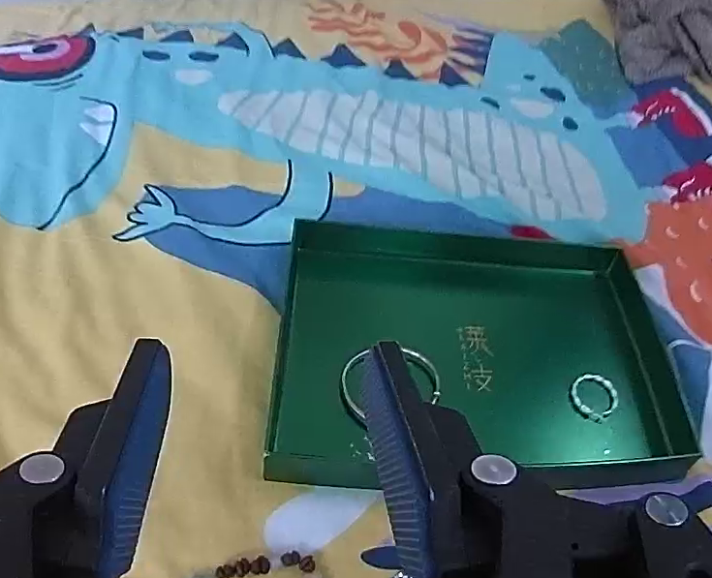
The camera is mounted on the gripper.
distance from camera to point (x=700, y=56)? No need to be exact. Its depth is about 71 cm.
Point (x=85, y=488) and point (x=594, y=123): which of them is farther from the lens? Probably point (x=594, y=123).
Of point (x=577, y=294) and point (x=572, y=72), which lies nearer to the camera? It looks like point (x=577, y=294) is nearer.
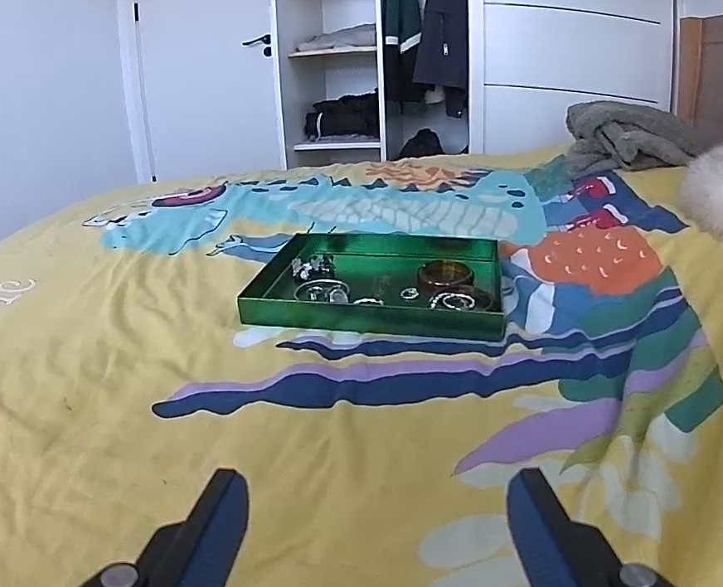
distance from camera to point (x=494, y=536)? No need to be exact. Its depth is about 30 cm.
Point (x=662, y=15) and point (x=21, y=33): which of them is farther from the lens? Probably point (x=21, y=33).
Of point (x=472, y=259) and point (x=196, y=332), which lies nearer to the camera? It looks like point (x=196, y=332) is nearer.
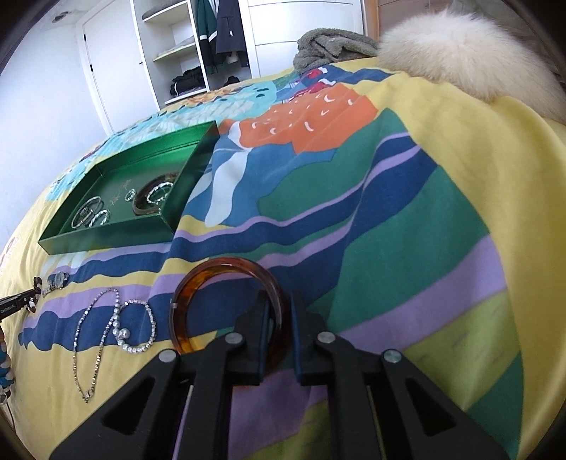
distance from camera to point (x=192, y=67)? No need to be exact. Its depth is about 134 cm.
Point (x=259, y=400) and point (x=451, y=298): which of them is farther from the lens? Probably point (x=259, y=400).
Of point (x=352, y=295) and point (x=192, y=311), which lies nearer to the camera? It looks like point (x=352, y=295) is nearer.
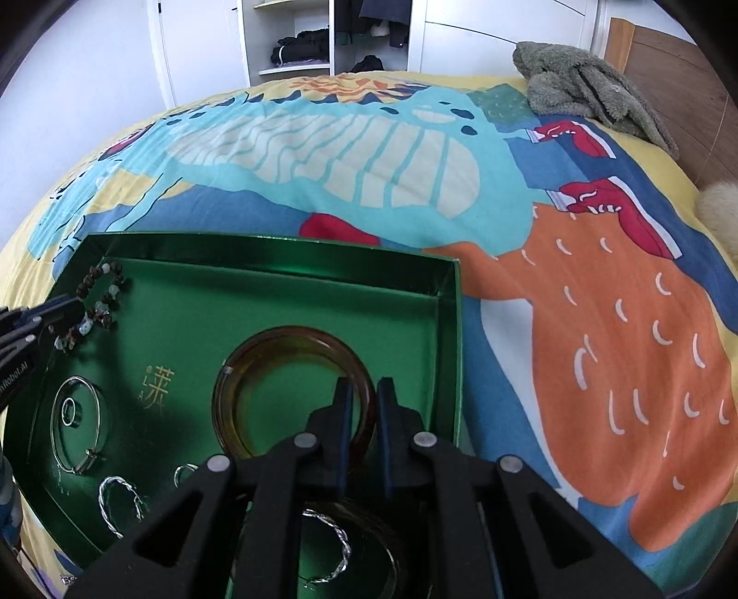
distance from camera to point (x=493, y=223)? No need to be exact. Its depth is about 19 cm.
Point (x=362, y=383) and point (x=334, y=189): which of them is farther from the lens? Probably point (x=334, y=189).
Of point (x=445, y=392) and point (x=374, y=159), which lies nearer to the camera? It looks like point (x=445, y=392) is nearer.
